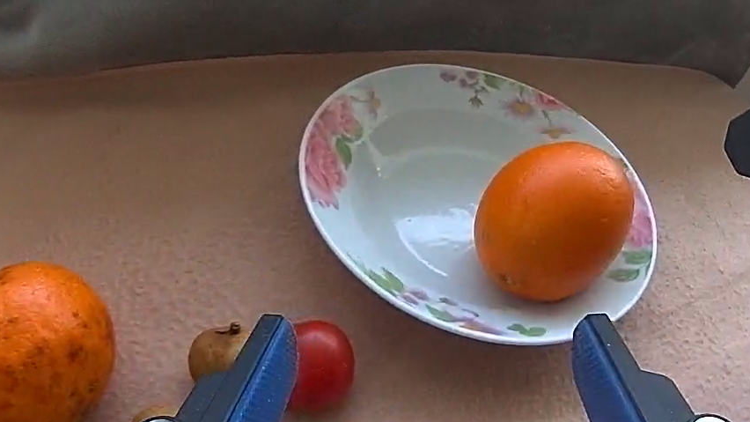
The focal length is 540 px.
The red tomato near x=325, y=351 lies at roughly 182 millimeters from the camera.
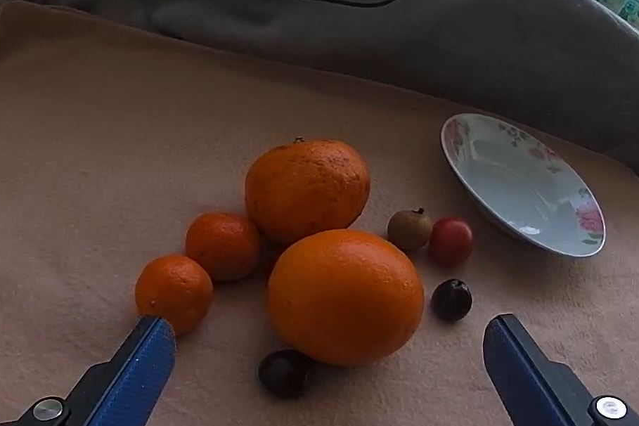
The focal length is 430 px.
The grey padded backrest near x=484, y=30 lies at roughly 373 millimeters from the camera.
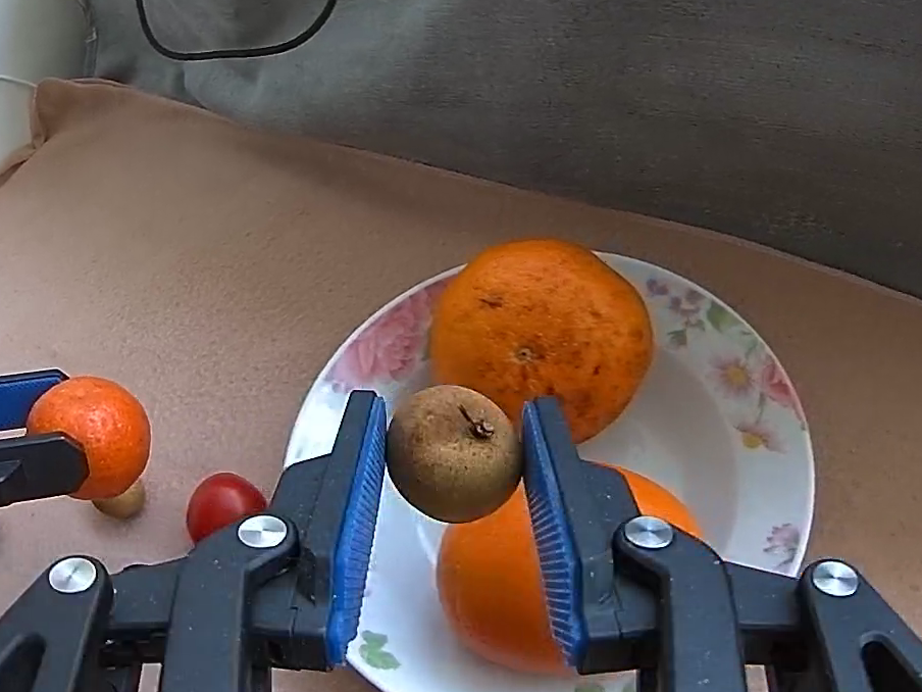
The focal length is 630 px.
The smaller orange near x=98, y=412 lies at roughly 161 millimeters from the camera.
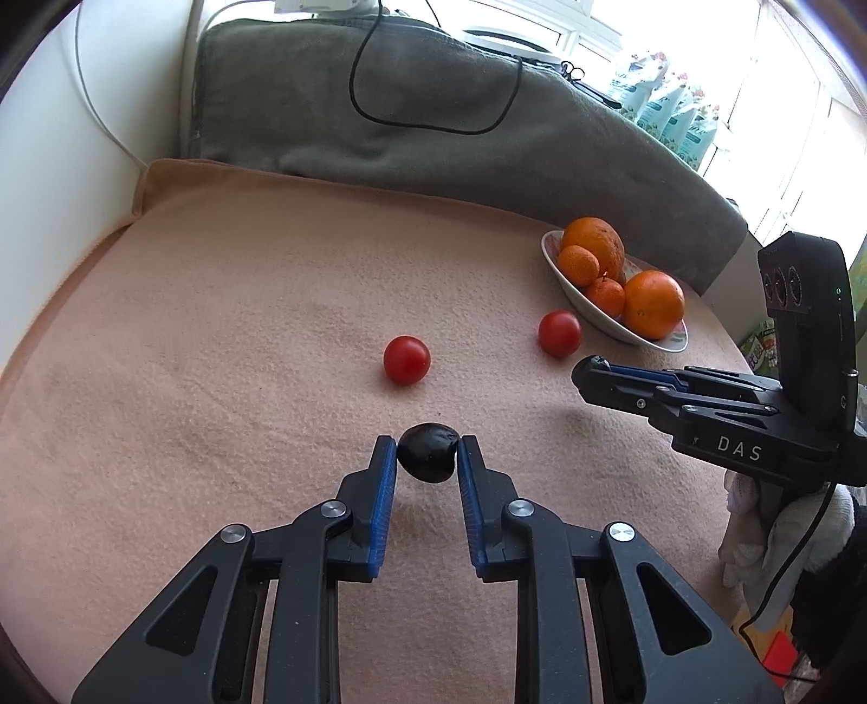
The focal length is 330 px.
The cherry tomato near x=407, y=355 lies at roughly 170 millimeters from the camera.
